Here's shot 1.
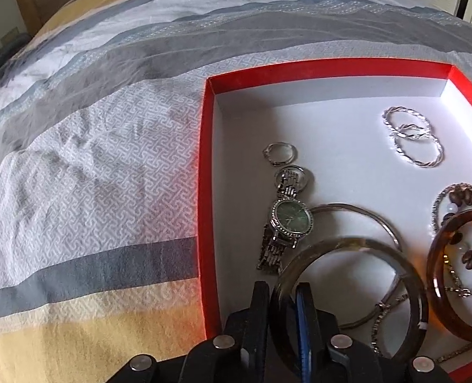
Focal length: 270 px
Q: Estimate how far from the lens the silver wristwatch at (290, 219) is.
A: That's 5.2 inches.
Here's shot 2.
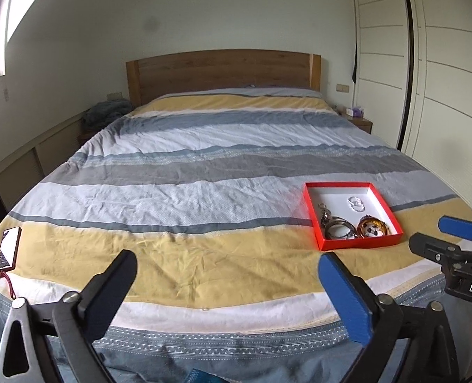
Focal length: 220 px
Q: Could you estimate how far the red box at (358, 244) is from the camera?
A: 14.7 inches, roughly.
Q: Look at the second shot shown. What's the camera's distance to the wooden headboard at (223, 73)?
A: About 68.2 inches from the camera.
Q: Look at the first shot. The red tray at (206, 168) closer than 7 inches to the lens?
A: yes
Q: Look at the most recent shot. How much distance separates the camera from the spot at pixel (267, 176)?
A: Somewhere near 24.3 inches.
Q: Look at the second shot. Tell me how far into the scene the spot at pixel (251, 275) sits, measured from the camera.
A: Approximately 13.5 inches.
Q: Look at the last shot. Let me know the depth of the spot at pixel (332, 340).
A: It's about 9.0 inches away.
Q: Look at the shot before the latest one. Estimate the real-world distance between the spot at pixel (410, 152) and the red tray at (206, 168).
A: 5.3 inches
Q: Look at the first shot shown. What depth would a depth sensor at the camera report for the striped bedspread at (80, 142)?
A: Close to 8.4 inches.
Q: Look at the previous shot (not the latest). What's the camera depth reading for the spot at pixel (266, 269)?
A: The spot at pixel (266, 269) sits about 5.0 inches away.
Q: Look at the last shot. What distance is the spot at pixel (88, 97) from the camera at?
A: It's about 63.1 inches away.
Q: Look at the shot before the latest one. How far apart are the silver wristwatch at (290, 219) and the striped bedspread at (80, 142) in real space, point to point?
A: 7.9 inches or so.
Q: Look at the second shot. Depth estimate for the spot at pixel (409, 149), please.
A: It's roughly 52.3 inches from the lens.
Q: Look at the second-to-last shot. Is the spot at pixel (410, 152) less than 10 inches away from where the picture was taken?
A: yes
